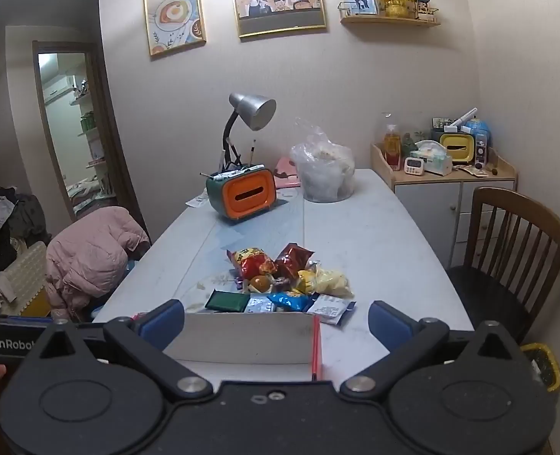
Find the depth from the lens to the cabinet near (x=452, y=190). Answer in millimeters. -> Looks like 955 millimeters.
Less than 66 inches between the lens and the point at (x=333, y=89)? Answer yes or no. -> yes
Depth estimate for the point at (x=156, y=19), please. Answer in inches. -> It's 39.9 inches away.
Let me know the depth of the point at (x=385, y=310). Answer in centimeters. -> I'd estimate 10.8 centimeters.
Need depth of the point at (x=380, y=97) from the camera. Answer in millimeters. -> 1142 millimeters, roughly.
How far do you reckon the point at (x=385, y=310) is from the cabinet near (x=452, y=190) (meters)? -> They're about 1.068 meters apart.
